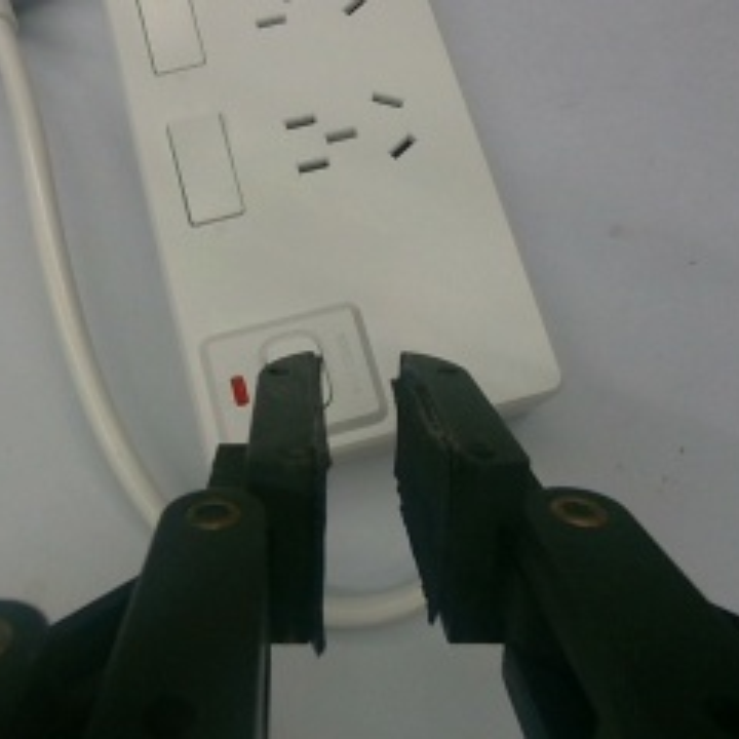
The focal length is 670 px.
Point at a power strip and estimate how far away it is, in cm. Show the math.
Position in the image: (327, 201)
Edge pixels: (159, 241), (486, 166)
Span in pixels = √((486 − 159)² + (241 − 166)²) = 335 px
Actual span ≈ 8.2 cm
Distance from the camera = focal length × actual span / span in pixels = 670 × 8.2 / 335 = 16.4 cm
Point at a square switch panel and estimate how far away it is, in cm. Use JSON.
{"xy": [352, 364], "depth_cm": 15.3}
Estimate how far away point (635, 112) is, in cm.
19.5
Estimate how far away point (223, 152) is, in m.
0.166
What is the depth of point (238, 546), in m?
0.067
